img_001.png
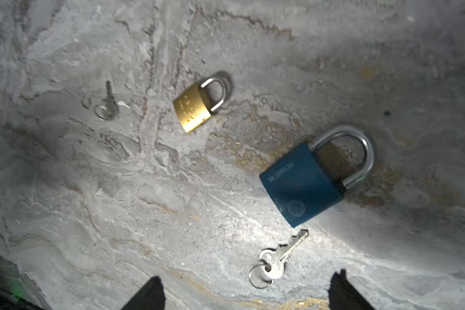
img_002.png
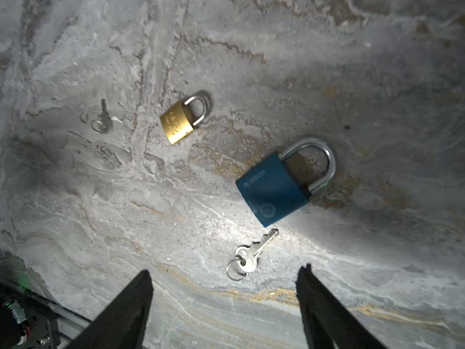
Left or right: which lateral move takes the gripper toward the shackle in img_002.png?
right
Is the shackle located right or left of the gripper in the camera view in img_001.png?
right
